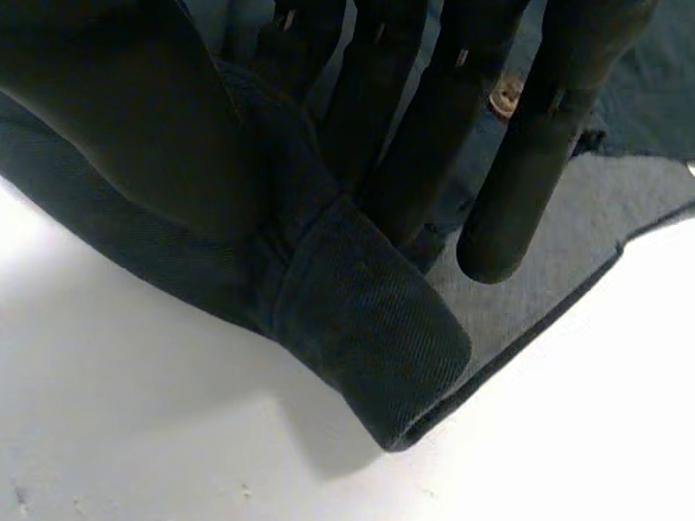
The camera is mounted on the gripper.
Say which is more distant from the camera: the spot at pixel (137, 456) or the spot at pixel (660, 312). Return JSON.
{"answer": "spot at pixel (660, 312)"}
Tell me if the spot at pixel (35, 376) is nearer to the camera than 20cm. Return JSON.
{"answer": true}
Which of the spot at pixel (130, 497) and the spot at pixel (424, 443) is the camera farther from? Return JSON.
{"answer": "spot at pixel (424, 443)"}
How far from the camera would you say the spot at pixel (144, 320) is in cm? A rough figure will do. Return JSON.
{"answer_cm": 13}
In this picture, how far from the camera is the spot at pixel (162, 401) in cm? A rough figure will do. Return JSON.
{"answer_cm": 12}
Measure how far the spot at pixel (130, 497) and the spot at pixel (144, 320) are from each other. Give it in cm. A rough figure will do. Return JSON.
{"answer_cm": 4}
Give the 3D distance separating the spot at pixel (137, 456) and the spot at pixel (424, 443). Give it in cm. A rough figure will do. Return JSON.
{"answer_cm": 8}
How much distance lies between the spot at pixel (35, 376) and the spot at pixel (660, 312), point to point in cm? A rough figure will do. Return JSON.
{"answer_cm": 22}
